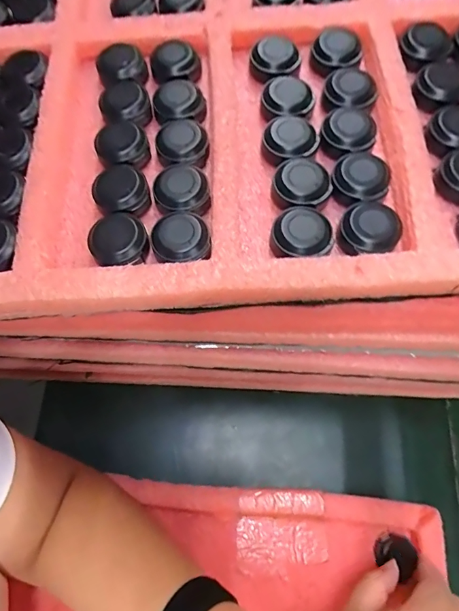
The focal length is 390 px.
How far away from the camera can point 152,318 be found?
0.212 meters

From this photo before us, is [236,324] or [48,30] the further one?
[48,30]

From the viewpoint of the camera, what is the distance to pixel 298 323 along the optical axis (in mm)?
223

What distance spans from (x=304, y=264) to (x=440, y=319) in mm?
91

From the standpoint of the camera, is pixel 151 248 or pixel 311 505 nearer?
pixel 151 248

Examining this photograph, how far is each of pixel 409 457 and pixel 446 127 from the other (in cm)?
29.2

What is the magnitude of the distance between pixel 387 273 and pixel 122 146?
0.153 meters

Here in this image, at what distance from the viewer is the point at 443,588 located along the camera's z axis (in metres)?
0.267

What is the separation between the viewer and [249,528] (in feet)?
1.087

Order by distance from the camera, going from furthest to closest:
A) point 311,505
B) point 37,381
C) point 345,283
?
point 37,381 > point 311,505 > point 345,283

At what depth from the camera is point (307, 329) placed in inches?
9.10

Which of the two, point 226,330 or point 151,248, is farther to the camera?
point 226,330

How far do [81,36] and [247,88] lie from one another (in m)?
0.110

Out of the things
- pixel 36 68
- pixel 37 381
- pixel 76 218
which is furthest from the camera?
pixel 37 381

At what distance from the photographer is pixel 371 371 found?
0.902 feet

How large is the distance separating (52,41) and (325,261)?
0.218 metres

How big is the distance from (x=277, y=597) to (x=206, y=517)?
0.085 meters

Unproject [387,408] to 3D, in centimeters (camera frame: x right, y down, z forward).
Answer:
(15.6, 10.4, 39.1)

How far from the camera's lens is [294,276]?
7.30 inches

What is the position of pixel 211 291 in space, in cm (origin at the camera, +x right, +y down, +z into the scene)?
(-0.8, -0.6, 18.5)

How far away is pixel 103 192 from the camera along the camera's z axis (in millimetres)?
213

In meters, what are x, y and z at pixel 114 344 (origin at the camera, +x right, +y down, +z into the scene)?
(-0.079, 0.027, 0.265)

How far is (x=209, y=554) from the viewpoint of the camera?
0.324 metres
